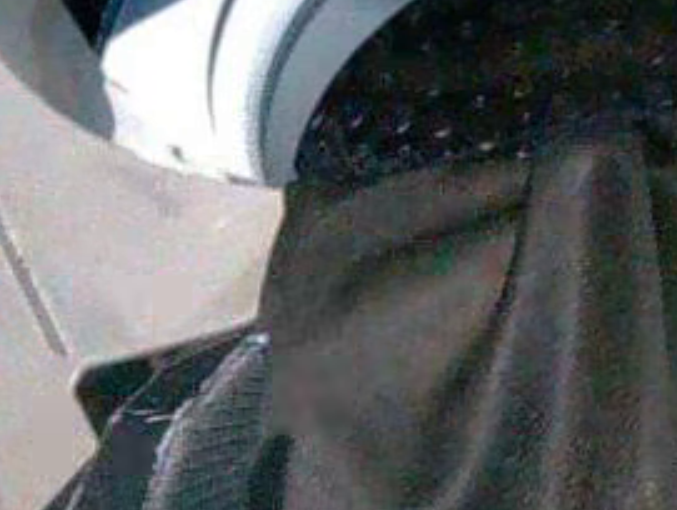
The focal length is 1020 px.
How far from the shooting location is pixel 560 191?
5.79 inches

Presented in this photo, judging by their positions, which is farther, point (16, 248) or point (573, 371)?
point (16, 248)

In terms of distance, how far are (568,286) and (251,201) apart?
0.060 m

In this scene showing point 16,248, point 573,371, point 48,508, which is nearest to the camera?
point 48,508

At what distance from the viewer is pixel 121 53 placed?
0.389 meters

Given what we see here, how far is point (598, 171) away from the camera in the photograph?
5.84 inches

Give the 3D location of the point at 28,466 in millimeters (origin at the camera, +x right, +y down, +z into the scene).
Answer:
(-42, 29, 143)

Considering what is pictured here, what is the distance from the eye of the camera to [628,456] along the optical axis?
12.4 cm

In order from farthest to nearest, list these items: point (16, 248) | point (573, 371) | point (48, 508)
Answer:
point (16, 248), point (573, 371), point (48, 508)

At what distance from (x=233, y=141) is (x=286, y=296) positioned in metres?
0.265

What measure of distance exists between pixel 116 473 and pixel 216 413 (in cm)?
1.2

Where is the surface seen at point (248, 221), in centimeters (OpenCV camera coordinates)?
(-1.5, -0.6, 17.0)

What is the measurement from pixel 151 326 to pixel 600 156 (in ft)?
0.238

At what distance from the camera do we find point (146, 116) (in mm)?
371

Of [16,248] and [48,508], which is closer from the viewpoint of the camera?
[48,508]

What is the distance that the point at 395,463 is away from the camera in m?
0.129

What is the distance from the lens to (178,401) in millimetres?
94

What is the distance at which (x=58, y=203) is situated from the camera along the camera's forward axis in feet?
0.567

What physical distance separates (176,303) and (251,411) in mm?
57

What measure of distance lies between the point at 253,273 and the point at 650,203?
62 millimetres

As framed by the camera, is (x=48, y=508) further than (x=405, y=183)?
No

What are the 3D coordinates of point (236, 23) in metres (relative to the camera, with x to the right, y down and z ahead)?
(-0.043, -0.098, 0.432)

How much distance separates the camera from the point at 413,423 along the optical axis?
13.2cm
